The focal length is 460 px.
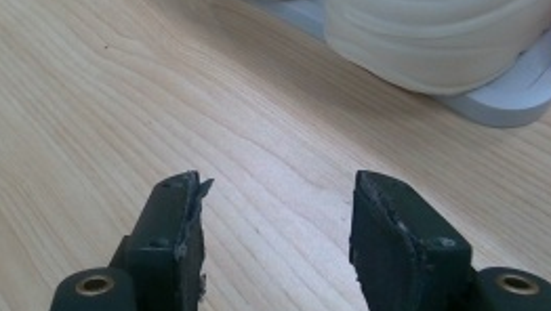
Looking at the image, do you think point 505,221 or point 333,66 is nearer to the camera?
point 505,221

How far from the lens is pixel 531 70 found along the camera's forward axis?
0.205 m

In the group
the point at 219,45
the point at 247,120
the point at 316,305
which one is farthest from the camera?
the point at 219,45

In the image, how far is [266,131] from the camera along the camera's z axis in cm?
22.7

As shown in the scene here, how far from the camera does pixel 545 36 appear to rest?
0.701 ft

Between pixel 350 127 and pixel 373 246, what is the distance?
5.24 inches

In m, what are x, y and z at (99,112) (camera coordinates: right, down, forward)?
(-0.099, -0.024, 0.252)

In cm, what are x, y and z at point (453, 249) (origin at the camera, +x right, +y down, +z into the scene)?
(2.8, 1.5, 7.2)

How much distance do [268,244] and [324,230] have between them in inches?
0.98

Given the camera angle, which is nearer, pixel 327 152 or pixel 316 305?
pixel 316 305

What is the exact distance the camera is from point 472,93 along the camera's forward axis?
204 millimetres

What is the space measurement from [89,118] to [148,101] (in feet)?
0.116

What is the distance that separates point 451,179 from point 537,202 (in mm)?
33

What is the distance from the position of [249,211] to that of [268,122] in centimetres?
4.9

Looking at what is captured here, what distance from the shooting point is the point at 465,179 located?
0.197m

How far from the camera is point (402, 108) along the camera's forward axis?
8.70 inches

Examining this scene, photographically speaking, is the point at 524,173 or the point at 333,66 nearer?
the point at 524,173

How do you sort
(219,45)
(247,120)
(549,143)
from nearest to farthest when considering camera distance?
1. (549,143)
2. (247,120)
3. (219,45)

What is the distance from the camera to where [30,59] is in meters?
0.287

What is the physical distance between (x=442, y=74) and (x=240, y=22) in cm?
12.8

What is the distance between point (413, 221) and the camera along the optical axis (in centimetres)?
8.0

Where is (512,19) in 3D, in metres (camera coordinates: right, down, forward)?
(0.086, -0.050, 0.178)

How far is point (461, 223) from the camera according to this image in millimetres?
187
